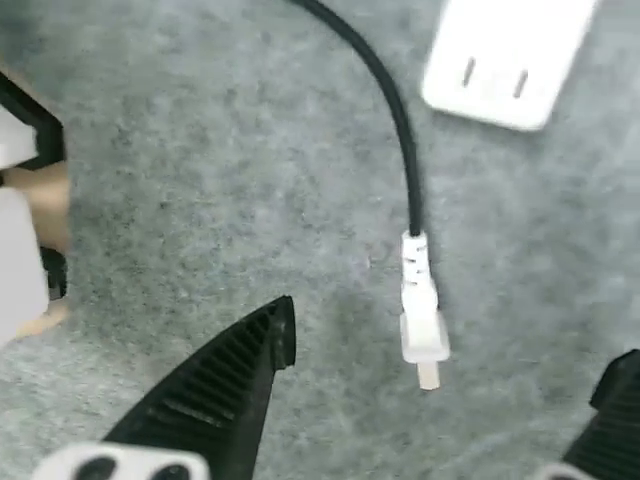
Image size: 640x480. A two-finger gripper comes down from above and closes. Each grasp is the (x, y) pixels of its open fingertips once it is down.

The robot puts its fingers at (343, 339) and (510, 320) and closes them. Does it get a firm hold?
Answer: Yes

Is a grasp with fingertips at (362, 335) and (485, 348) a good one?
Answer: Yes

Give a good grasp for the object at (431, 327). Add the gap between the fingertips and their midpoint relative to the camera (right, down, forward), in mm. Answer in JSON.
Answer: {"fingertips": [[337, 325], [516, 329]], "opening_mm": 61, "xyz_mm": [33, 30, 156]}

